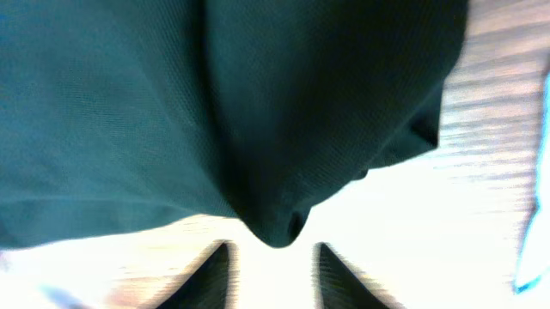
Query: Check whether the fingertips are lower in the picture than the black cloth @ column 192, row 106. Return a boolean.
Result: True.
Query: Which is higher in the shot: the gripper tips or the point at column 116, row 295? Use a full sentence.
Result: The gripper tips are higher in the shot.
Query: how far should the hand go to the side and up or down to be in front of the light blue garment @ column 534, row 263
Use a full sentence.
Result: The in-plane displacement between the gripper axis and the light blue garment @ column 534, row 263 amounts to 147 mm right and 49 mm down.
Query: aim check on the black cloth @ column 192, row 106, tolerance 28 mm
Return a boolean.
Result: false
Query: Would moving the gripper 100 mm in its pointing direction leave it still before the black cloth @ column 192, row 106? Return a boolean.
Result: false
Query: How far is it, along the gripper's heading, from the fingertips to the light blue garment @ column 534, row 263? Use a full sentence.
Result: The along-axis distance from the fingertips to the light blue garment @ column 534, row 263 works out to 45 mm.
